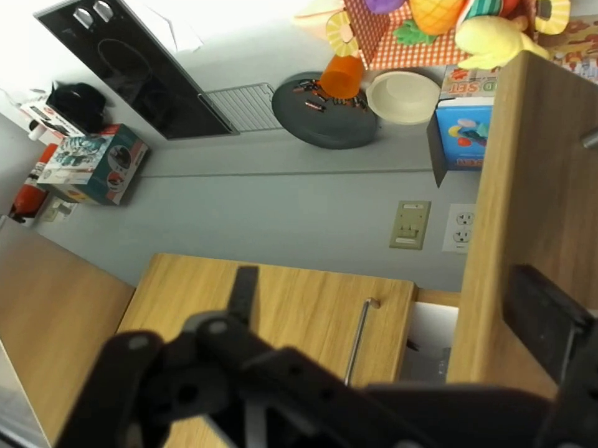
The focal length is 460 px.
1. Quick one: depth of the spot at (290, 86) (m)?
About 1.053 m.
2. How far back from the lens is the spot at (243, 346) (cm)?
Roughly 10.7 cm from the viewpoint.
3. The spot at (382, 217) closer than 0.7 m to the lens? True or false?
False.
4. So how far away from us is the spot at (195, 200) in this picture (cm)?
134.5 cm, roughly.
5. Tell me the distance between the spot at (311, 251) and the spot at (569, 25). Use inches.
Approximately 25.4 in.
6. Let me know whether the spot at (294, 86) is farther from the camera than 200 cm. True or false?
False.
